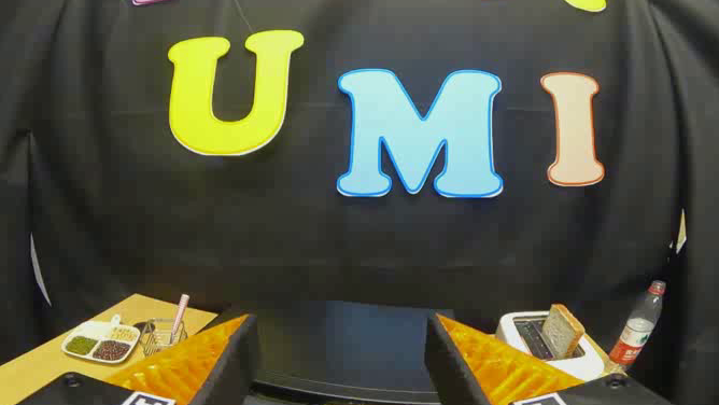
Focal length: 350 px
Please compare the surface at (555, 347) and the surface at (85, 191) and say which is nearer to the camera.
The surface at (555, 347) sits closer.
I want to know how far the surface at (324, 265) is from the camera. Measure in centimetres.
The depth is 71 centimetres.
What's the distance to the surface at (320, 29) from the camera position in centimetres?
That's 65 centimetres.
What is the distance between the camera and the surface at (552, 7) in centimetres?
Close to 63 centimetres.
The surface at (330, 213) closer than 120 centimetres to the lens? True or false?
True.
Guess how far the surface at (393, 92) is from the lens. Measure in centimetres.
Its depth is about 67 centimetres.
